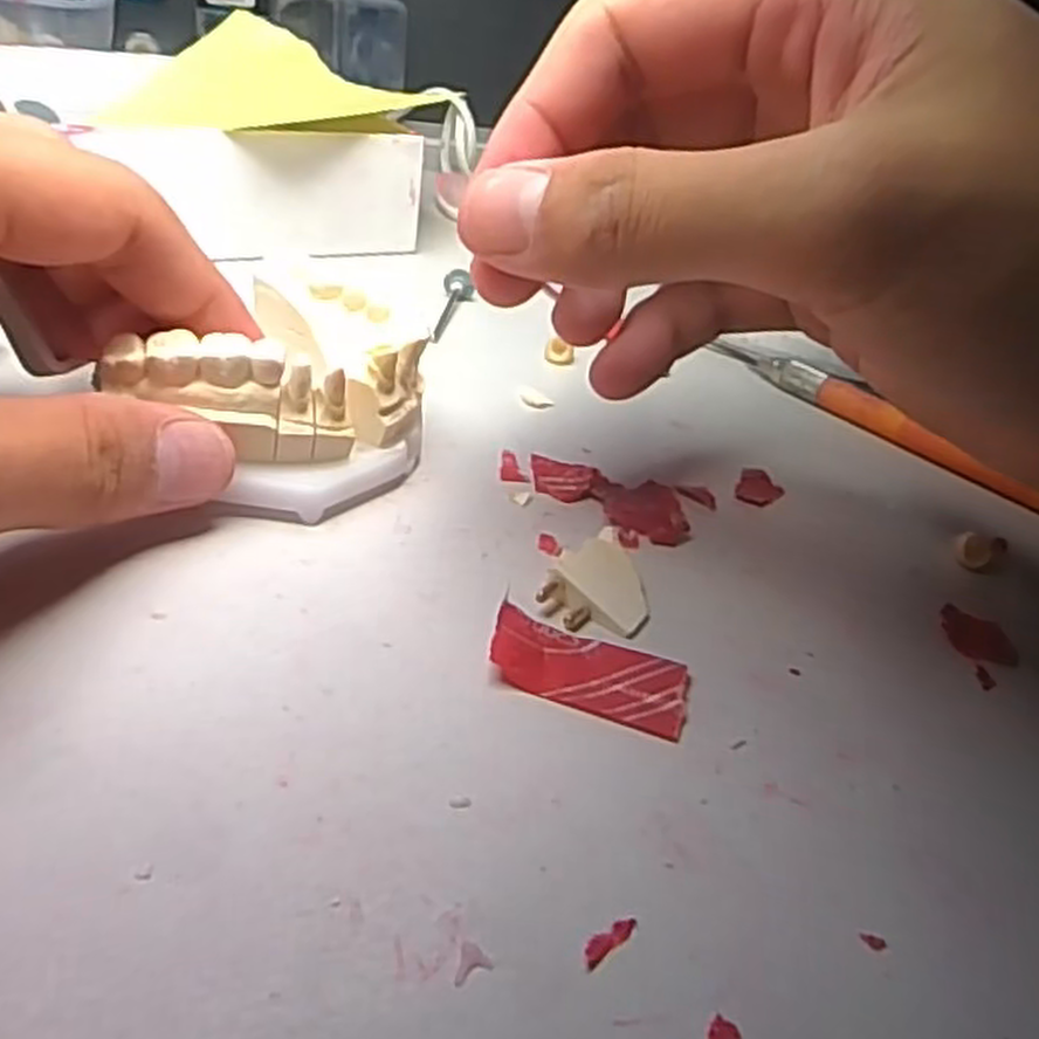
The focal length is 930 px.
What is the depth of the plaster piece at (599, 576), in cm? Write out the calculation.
Edge pixels: (535, 594), (645, 593)
Real span ≈ 2.1 cm
Span in pixels = √((645 - 535)² + (594 - 593)²) = 110 px
Depth = focal length · real span / span in pixels = 930 · 2.1 / 110 = 17.8 cm
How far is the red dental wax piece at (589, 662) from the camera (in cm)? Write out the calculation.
Edge pixels: (491, 637), (686, 709)
Real span ≈ 3.5 cm
Span in pixels = √((686 - 491)² + (709 - 637)²) = 208 px
Depth = focal length · real span / span in pixels = 930 · 3.5 / 208 = 15.6 cm
